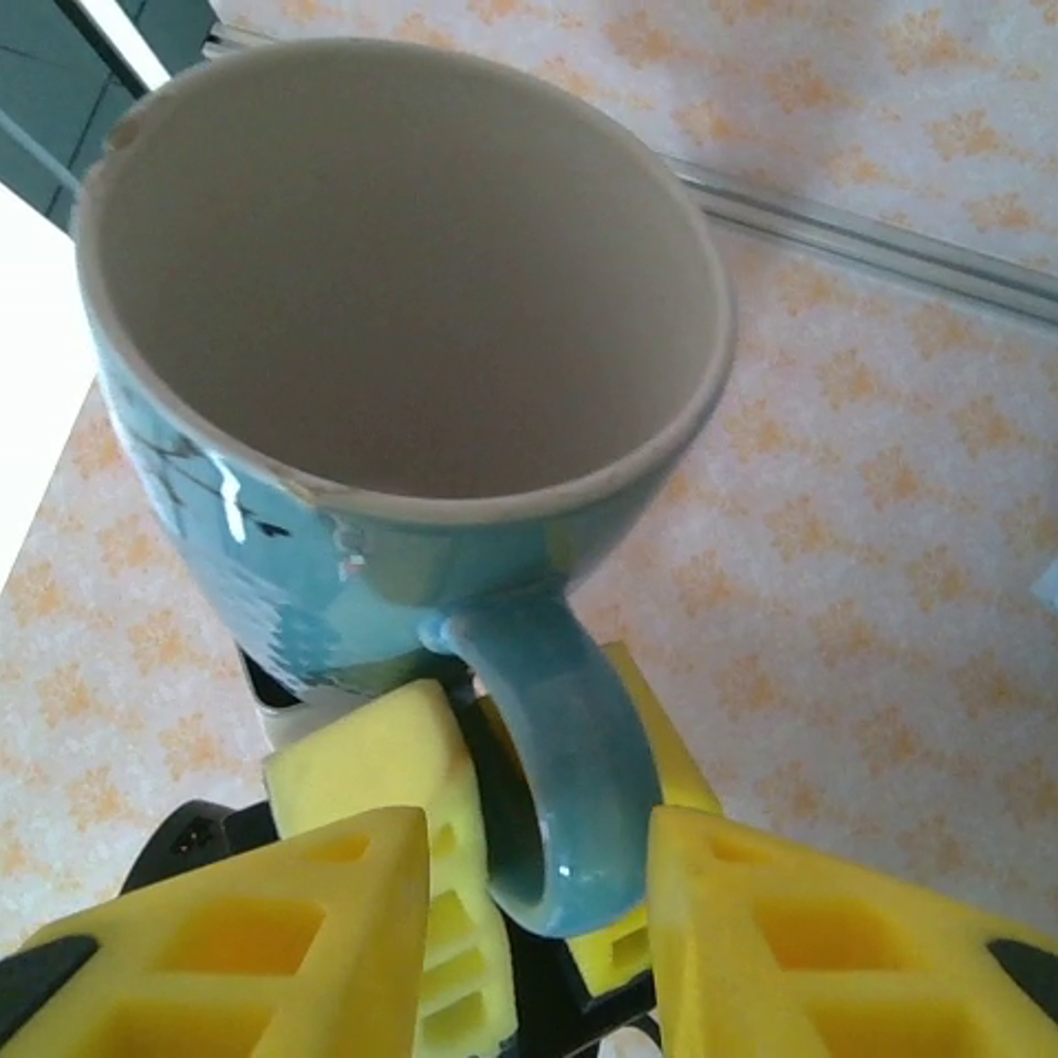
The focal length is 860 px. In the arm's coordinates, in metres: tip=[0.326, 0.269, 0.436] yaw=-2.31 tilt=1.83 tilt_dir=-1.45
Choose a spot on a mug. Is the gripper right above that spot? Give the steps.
Mug: pixel (413, 318)
Spot straight below the gripper: (567, 857)
Gap right in the image ~ 0.072 m, ignoring height (the point only appears left of the landing spot because of the viewpoint)
Gap up in the image ~ 0.040 m
Image right, in the arm's axes = (cos(yaw), sin(yaw)) = (cos(-2.31), sin(-2.31)) = (-0.674, -0.739)
Image up, in the arm's axes = (-sin(yaw), cos(yaw)) = (0.739, -0.674)
Move = gap right * image right + gap up * image up = 0.072 * (-0.674, -0.739) + 0.040 * (0.739, -0.674) = (-0.019, -0.080) m
Target = tip + move = (0.326, 0.269) + (-0.019, -0.080) = (0.307, 0.189) m
Distance to move = sqrt((-0.019)**2 + (-0.080)**2) = 0.082 m
Lined up (within 0.02 m)? 0.082 >= 0.02, so no
